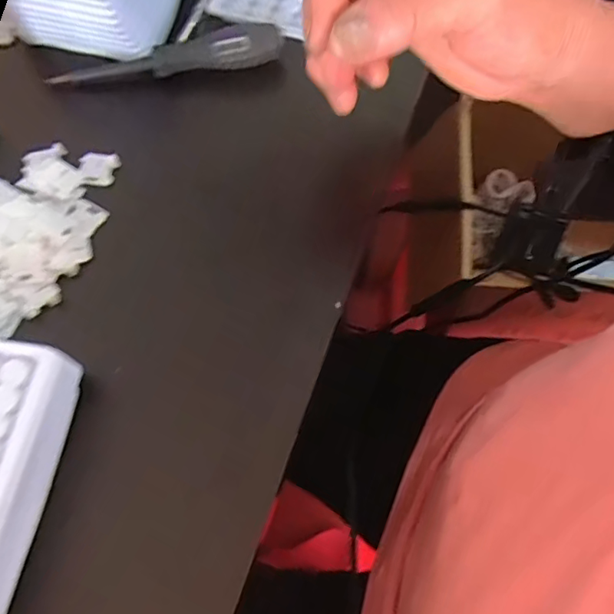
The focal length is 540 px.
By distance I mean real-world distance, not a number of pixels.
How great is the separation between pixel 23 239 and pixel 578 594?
292 millimetres

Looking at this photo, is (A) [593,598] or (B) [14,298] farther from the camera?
(B) [14,298]

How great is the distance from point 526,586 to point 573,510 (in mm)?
36

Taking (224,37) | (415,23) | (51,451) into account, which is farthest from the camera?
(224,37)

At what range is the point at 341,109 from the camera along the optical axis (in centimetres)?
26.1

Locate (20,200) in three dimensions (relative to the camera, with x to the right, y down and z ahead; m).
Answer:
(-0.158, -0.059, 0.298)

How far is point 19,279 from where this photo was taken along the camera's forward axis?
0.277 meters

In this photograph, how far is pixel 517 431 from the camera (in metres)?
0.260

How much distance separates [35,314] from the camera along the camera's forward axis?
27.3 cm

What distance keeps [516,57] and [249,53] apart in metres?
0.164

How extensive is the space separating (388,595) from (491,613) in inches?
4.98

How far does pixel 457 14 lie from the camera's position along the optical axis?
20.2cm

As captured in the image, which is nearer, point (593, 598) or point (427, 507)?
point (593, 598)

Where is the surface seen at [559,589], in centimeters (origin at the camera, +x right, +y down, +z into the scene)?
(9.3, 10.4, 19.9)

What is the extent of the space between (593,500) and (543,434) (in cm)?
4.2

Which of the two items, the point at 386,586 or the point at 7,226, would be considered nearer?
the point at 7,226

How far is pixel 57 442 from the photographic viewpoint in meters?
0.245

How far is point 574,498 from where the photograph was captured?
0.210 m

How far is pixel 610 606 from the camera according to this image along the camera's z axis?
177mm

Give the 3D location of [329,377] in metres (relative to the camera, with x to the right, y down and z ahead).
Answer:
(0.023, 0.070, 0.540)

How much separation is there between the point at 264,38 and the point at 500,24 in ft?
0.525

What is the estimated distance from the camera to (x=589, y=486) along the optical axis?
0.205 m

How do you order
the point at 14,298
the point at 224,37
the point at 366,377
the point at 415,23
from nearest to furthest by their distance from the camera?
the point at 415,23 → the point at 14,298 → the point at 224,37 → the point at 366,377
